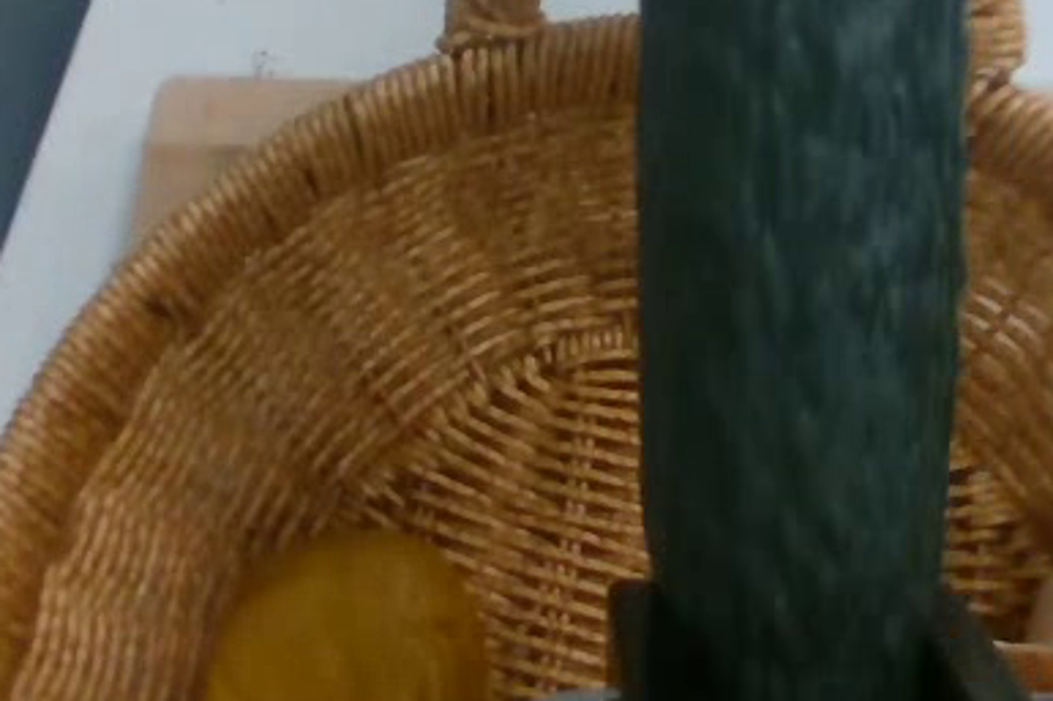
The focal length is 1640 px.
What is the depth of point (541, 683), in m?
0.352
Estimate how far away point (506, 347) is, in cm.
37.0
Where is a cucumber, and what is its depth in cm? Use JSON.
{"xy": [803, 271], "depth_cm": 14.5}
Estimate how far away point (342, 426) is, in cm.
36.6
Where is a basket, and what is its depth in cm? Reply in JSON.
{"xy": [325, 407], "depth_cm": 36.2}
